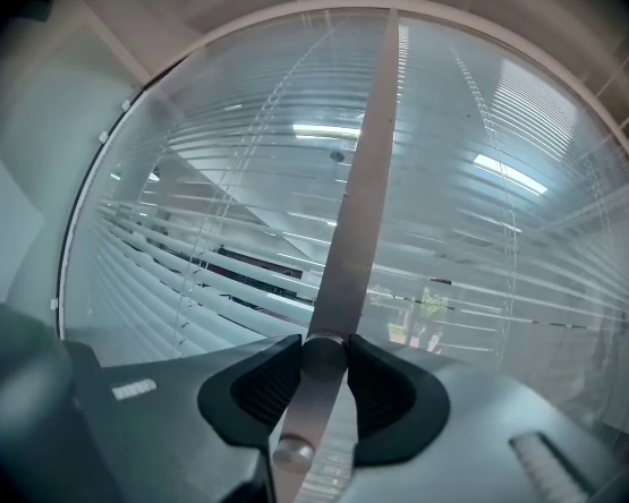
The photo places the strip at (357, 194) at a depth of 12 cm.
The small round knob at (321, 358) and the surface at (347, 297) sit about 4 cm from each other.
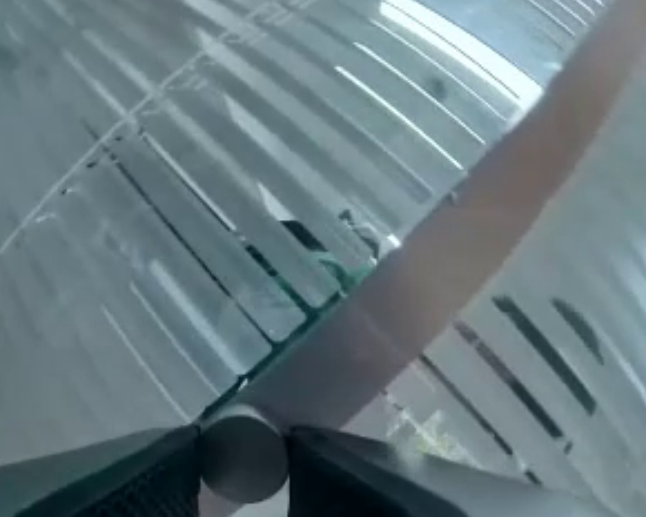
The photo places the small round metal knob at (243, 453) at a depth of 10 cm.
The surface at (304, 491) and the surface at (123, 446) sit about 6 cm from each other.
